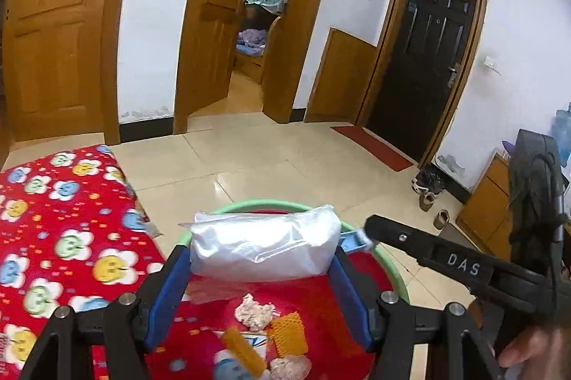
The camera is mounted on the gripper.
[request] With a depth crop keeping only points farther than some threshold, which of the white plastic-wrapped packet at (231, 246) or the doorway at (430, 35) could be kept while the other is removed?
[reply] the doorway
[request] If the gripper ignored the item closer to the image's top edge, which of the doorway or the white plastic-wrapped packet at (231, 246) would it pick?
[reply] the white plastic-wrapped packet
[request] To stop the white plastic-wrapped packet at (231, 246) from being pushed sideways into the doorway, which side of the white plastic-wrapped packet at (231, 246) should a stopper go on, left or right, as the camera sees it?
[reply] right
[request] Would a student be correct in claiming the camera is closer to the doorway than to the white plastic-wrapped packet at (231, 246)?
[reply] no
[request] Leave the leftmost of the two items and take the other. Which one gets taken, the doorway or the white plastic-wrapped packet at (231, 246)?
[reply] the doorway
